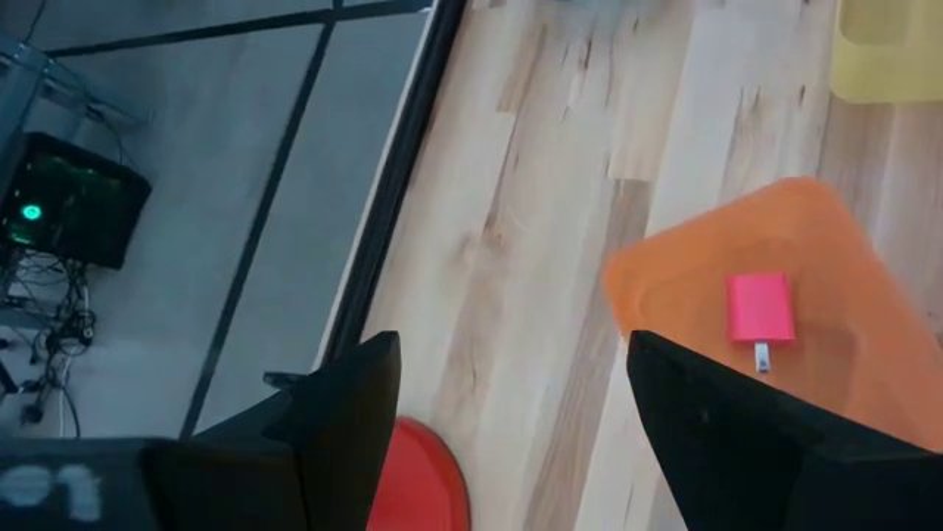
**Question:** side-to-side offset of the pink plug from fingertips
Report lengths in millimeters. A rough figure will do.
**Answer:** For the pink plug: 153 mm to the right.

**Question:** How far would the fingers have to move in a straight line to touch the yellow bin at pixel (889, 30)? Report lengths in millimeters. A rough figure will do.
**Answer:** Estimated at 372 mm.

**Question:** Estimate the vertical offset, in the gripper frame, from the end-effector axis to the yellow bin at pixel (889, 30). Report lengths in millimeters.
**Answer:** Go 98 mm up.

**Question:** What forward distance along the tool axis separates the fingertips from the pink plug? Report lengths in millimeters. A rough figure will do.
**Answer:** Around 148 mm to go.

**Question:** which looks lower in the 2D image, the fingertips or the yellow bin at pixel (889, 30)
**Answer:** In the 2D image, the fingertips appear lower than the yellow bin at pixel (889, 30).

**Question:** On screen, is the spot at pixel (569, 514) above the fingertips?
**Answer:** No.

